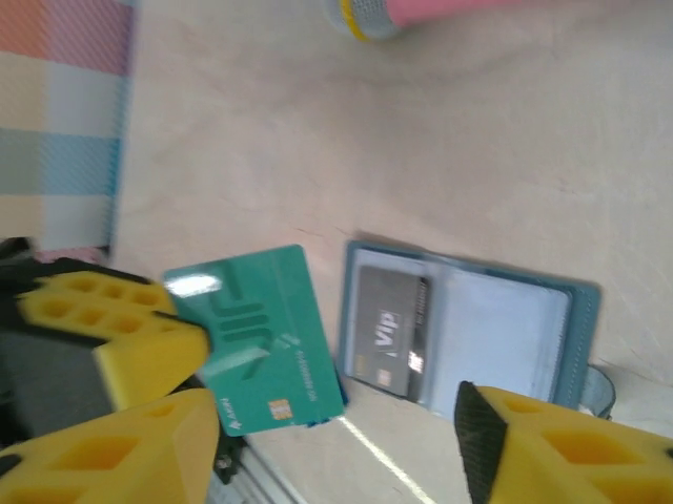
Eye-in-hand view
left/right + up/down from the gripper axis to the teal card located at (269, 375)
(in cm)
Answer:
left 2.6 / down 4.4
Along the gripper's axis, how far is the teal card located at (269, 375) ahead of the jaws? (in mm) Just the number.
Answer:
58
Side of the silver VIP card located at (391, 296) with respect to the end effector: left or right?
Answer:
right
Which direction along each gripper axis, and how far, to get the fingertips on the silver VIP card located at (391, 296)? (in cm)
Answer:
right 3.8 / down 7.5 / forward 16.6
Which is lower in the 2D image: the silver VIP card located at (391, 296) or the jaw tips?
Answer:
the jaw tips
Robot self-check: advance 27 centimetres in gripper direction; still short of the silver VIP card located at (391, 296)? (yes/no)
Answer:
no
